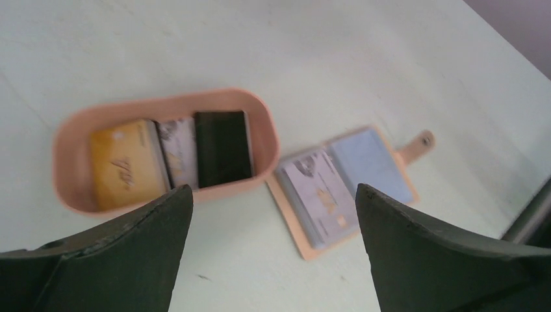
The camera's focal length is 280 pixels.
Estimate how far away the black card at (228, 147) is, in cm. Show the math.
Real size ≈ 5.2 cm
Endpoints: (197, 150), (248, 146)
Apparent size = sqrt((248 - 197)^2 + (150 - 146)^2) = 51 px
Depth = focal length * real size / apparent size = 280 * 5.2 / 51 = 28.5 cm
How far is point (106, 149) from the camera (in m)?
0.261
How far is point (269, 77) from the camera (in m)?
0.350
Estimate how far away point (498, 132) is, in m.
0.391
